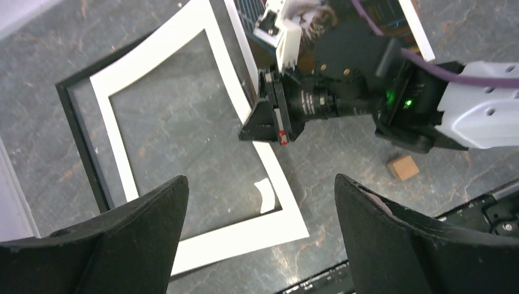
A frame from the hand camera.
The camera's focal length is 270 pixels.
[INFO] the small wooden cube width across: 3.6 cm.
